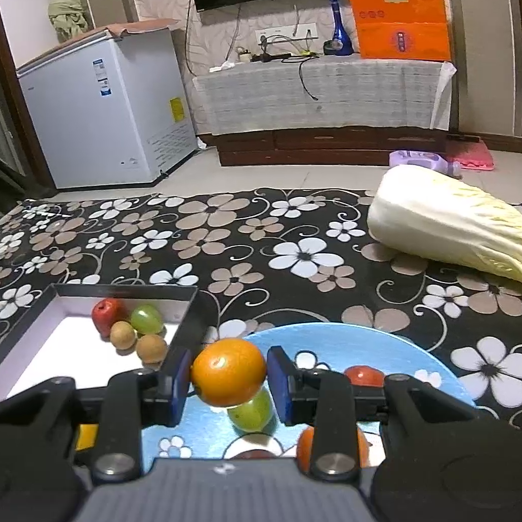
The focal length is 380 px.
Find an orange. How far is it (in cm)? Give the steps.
Pixel: (230, 369)
Edges: (197, 390), (261, 355)
Apparent span = √((261 - 197)² + (390 - 355)²) = 73 px
Physical span ≈ 2.7 cm
Depth = focal length × physical span / apparent span = 380 × 2.7 / 73 = 14.1 cm
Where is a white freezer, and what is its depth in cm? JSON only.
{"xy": [106, 102], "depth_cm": 174.2}
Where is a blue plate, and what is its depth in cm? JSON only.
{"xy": [204, 433], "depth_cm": 23.4}
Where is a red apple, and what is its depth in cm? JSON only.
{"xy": [109, 310], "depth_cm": 33.1}
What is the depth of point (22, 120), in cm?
199.2
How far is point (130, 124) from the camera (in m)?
1.78
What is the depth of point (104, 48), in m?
1.55
